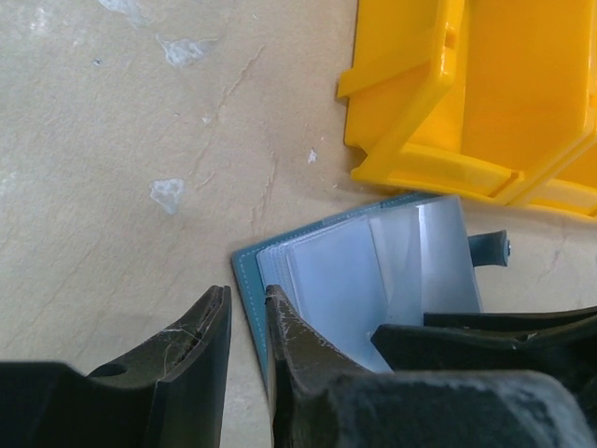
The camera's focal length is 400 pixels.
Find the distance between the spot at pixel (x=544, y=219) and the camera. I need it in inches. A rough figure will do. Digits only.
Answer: 14
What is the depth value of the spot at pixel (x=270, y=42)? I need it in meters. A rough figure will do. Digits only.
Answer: 0.21
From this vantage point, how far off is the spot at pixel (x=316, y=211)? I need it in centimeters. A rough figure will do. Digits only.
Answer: 23
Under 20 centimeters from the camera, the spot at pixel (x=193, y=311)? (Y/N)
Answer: Y
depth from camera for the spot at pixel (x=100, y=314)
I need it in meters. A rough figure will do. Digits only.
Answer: 0.17
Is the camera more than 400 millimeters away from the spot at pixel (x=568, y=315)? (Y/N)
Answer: N
